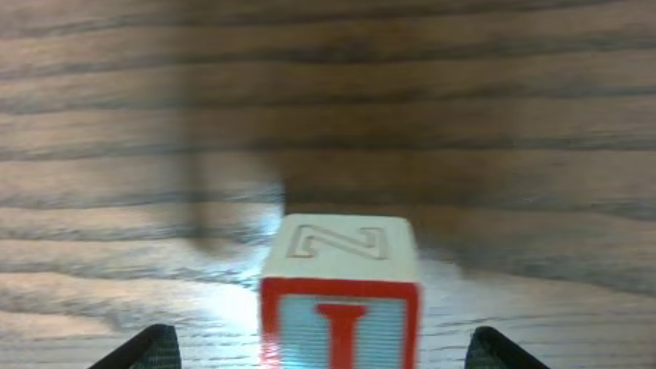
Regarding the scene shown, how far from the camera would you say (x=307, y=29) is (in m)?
0.100

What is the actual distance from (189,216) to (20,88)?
0.163 feet

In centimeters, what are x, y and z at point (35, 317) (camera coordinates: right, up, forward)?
(-8.2, -3.7, 12.8)

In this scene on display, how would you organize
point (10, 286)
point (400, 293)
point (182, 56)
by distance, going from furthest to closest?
point (10, 286)
point (182, 56)
point (400, 293)

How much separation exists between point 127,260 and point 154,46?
0.055 metres

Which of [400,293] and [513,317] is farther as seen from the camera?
[513,317]

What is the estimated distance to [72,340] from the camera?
0.129 meters

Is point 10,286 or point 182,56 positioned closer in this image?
point 182,56

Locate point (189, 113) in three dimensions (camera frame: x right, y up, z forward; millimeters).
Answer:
(-32, 16, 107)

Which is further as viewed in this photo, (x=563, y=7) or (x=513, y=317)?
(x=513, y=317)

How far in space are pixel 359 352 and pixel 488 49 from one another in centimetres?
6.7

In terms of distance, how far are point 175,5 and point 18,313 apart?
9.6 cm

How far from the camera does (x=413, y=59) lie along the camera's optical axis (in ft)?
0.329

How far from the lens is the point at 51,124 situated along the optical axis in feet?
0.363

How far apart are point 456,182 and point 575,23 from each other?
0.133ft

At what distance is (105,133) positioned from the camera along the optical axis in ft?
0.362

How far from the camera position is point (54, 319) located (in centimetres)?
12.8

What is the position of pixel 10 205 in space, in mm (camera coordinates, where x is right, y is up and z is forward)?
(-82, -5, 118)

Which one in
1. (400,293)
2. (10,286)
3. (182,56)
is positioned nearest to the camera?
(400,293)

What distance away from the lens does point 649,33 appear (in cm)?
9.6

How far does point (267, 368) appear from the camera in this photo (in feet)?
0.292

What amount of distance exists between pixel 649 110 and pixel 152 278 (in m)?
0.123

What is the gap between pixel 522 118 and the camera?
0.336 ft
